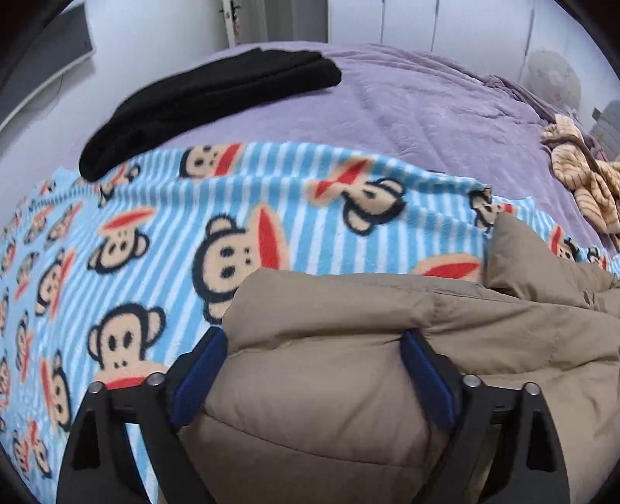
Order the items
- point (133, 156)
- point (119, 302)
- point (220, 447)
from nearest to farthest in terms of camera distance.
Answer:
point (220, 447)
point (119, 302)
point (133, 156)

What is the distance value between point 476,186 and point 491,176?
0.349ft

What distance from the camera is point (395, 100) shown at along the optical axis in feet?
1.01

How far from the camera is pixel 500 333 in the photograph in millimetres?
95

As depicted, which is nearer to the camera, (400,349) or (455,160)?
(400,349)

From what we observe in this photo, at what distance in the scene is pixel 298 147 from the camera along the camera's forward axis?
0.632 feet

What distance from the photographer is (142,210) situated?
0.18 metres

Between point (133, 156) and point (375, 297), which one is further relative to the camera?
point (133, 156)

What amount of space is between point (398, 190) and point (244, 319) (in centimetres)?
15.4

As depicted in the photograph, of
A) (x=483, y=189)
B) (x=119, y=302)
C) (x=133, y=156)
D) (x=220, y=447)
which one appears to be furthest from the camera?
(x=133, y=156)

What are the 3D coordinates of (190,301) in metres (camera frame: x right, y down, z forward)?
(-0.081, 0.024, 0.142)

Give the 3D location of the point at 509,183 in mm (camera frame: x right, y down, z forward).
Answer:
(282, -116, 240)

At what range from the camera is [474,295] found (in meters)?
0.11

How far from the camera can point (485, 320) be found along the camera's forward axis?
99 mm

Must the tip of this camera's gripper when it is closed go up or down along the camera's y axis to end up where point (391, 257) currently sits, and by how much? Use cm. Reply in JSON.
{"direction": "up", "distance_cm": 4.0}

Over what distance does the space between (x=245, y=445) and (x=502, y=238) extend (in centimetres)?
20.6

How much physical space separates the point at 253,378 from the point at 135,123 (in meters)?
0.36

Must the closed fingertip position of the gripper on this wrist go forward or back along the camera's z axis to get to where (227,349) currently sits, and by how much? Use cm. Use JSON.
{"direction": "back", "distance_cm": 2.1}

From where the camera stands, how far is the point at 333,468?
0.08 meters

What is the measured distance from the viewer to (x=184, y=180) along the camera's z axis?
184 millimetres

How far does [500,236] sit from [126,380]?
281mm

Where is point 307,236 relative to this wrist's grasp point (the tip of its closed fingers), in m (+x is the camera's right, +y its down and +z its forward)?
(-0.003, -0.054, 0.032)

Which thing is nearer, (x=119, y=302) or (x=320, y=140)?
(x=119, y=302)

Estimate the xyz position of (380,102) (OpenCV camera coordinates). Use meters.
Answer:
(0.105, -0.251, 0.297)

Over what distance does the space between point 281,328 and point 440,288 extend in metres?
0.09

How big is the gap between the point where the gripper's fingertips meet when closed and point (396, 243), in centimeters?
8.3

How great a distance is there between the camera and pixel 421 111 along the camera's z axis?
0.30 meters
